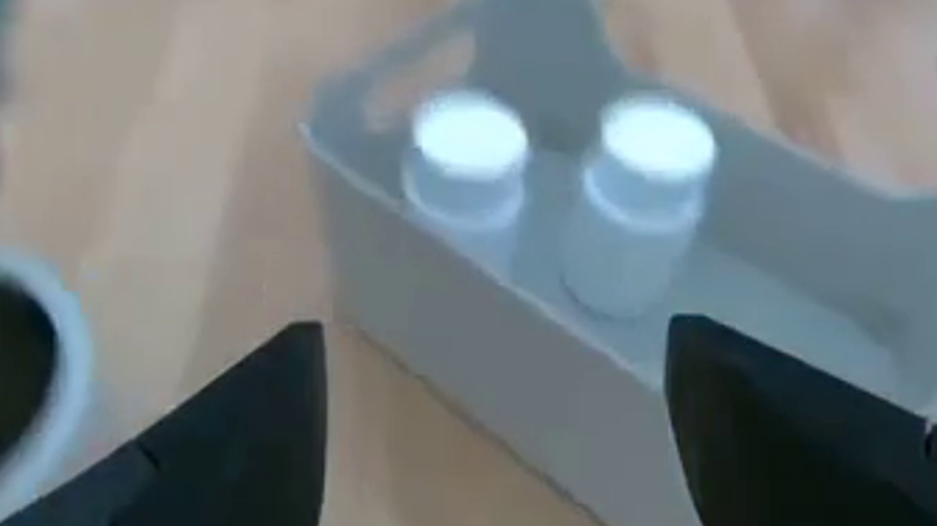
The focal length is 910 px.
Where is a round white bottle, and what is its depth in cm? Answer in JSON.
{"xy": [639, 197], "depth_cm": 28.8}
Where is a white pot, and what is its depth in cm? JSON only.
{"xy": [43, 454], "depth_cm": 20.4}
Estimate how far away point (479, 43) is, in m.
0.344
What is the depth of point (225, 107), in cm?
40.4
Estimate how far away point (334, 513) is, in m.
0.274
